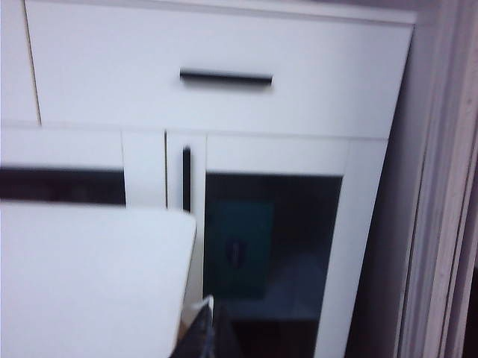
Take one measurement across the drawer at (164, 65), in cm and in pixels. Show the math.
True size ≈ 59.6 cm
Edges: (34, 61), (401, 75)
Size in pixels = √((401 - 34)² + (75 - 61)²) = 367 px
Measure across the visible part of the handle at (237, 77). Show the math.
True size ≈ 14.8 cm
Edges: (180, 74), (271, 80)
Size in pixels = √((271 - 180)² + (80 - 74)²) = 91 px
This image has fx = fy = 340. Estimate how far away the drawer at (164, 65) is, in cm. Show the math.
Distance from the camera = focal length · true size / size in pixels = 340 · 59.6 / 367 = 55.2 cm
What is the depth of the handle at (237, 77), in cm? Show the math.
Distance from the camera = focal length · true size / size in pixels = 340 · 14.8 / 91 = 55.3 cm
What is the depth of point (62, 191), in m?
0.61
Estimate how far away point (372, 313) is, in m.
0.74
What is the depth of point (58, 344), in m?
0.29
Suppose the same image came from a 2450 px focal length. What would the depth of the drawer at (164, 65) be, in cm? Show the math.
Distance from the camera = focal length · true size / size in pixels = 2450 · 59.6 / 367 = 397.9 cm
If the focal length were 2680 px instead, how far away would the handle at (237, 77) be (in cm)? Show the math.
Distance from the camera = focal length · true size / size in pixels = 2680 · 14.8 / 91 = 435.9 cm
